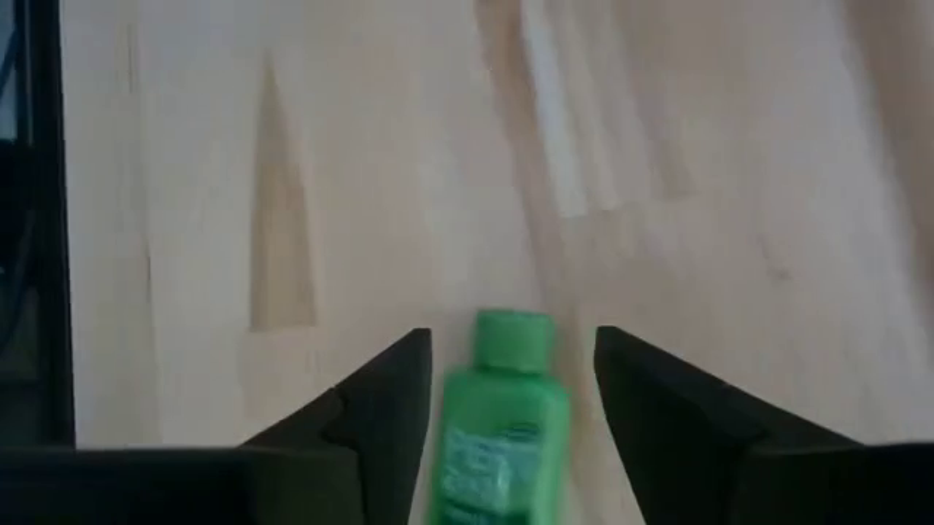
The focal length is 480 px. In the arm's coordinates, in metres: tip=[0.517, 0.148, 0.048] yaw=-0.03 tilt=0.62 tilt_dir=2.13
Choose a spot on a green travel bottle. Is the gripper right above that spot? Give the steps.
Green travel bottle: at (501, 423)
Where the gripper would land: (554, 342)
Offset right in the picture ≈ -0.012 m
Offset up in the picture ≈ -0.021 m
Picture right, in the arm's axes = (cos(yaw), sin(yaw)) = (cos(-0.03), sin(-0.03)) = (1.000, -0.030)
Picture up, in the arm's axes = (-sin(yaw), cos(yaw)) = (0.030, 1.000)
Move = offset right * picture right + offset up * picture up = -0.012 * (1.000, -0.030) + (-0.021) * (0.030, 1.000) = (-0.013, -0.021) m
New position = tip + move = (0.517, 0.148) + (-0.013, -0.021) = (0.504, 0.127) m
Distance to move = sqrt((-0.013)^2 + (-0.021)^2) = 0.025 m
Lined up (within 0.02 m)? 0.025 >= 0.02, so no
